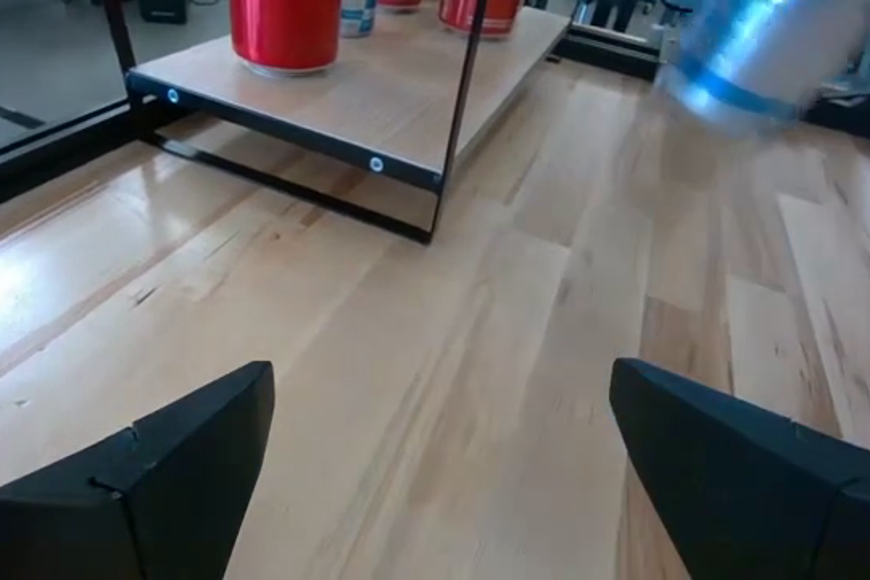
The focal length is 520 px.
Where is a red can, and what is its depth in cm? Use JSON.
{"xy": [284, 29], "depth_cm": 29.9}
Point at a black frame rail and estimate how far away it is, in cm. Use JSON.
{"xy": [144, 86], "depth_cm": 30.1}
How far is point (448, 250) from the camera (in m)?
0.29
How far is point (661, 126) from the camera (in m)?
0.47
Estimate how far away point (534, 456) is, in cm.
19.6
